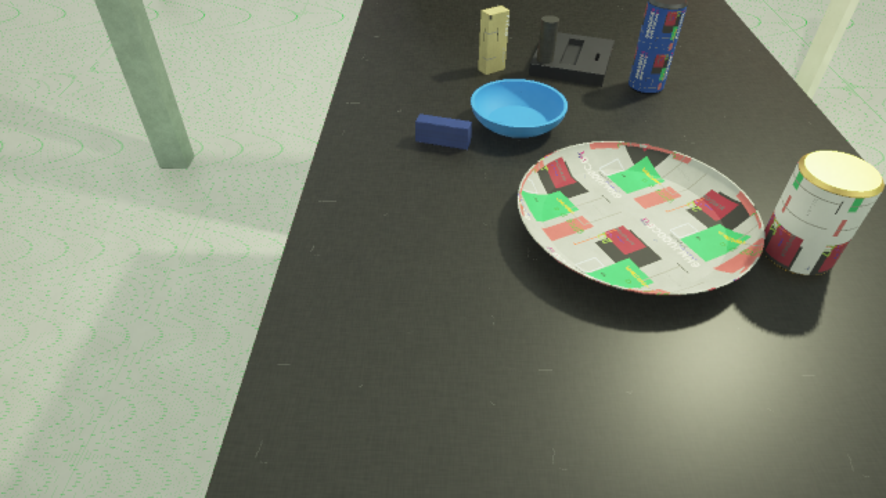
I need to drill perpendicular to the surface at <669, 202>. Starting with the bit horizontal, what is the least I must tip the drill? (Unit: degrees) 90°
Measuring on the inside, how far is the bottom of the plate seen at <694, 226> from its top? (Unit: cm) 2.2cm
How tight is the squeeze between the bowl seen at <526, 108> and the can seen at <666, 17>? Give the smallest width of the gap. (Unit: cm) 14.3cm
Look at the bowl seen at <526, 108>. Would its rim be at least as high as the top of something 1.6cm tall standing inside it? yes
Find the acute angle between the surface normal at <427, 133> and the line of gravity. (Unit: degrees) 90°
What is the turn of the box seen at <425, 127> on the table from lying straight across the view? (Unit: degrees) 16°
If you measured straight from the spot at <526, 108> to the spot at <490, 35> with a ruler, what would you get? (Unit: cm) 13.8cm
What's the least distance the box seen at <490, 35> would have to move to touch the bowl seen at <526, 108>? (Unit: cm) 8.4cm
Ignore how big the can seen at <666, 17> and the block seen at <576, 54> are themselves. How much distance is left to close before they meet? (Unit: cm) 3.7cm
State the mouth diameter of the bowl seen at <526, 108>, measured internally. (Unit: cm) 12.2cm
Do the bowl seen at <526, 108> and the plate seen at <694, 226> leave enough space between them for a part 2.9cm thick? yes
